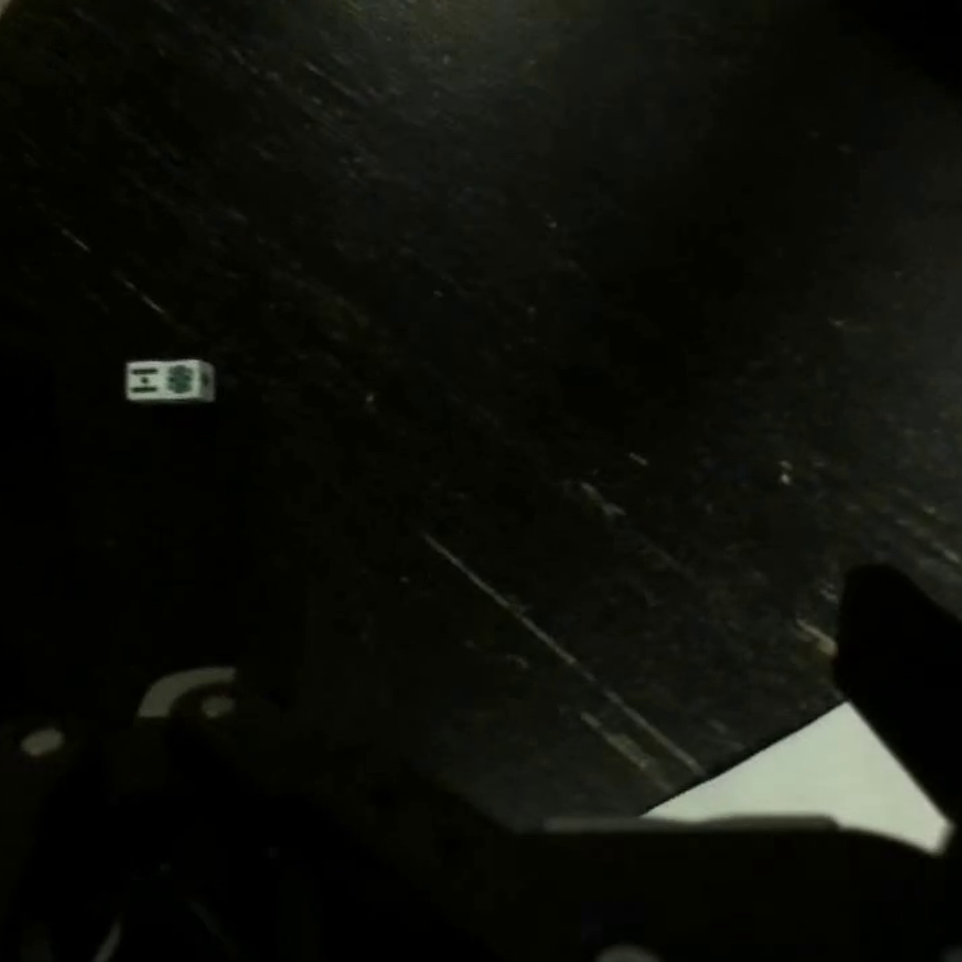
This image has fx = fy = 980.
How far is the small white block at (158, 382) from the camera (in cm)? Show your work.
Real size ≈ 3.8 cm
Endpoints: (123, 383), (214, 381)
Size in the image = √((214 - 123)² + (383 - 381)²) = 91 px
Distance from the camera = focal length × real size / size in the image = 980 × 3.8 / 91 = 40.9 cm
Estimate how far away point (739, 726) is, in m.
0.347
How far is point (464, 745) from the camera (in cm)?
37.3
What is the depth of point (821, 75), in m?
0.354
